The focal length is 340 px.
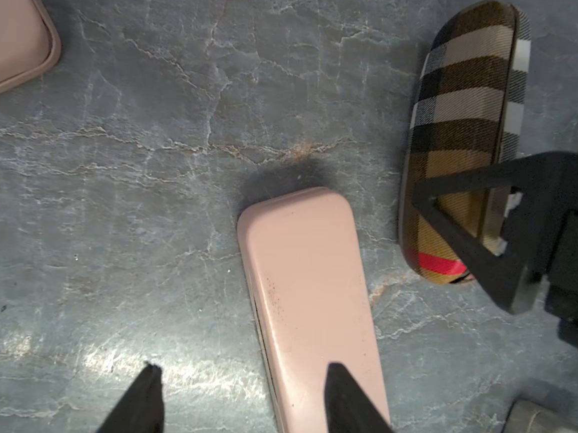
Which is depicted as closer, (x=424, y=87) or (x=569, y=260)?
(x=569, y=260)

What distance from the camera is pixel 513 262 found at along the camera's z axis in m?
0.158

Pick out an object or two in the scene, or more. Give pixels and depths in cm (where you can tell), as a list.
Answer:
- pink case (307, 302): 20.4 cm
- glasses case (468, 131)

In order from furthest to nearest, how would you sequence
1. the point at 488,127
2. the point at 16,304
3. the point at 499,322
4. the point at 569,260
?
the point at 499,322
the point at 488,127
the point at 16,304
the point at 569,260

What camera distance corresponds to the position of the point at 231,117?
0.665 ft

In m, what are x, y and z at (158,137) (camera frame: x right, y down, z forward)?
(-0.078, -0.044, 0.187)

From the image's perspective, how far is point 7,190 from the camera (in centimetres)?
15.9

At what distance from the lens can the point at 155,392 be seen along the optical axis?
84 millimetres

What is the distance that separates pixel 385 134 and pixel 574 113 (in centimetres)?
18.3

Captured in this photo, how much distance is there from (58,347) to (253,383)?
12.3 cm

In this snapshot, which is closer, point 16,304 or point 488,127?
point 16,304

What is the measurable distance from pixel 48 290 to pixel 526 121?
361 millimetres

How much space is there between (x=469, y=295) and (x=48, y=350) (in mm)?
300

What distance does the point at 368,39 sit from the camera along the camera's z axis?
9.19 inches

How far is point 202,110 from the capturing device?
19.5 centimetres

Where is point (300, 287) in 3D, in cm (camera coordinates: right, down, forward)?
(0.5, 3.8, 20.1)

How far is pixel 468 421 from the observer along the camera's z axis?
31.1 centimetres

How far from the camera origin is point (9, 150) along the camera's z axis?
15.7cm
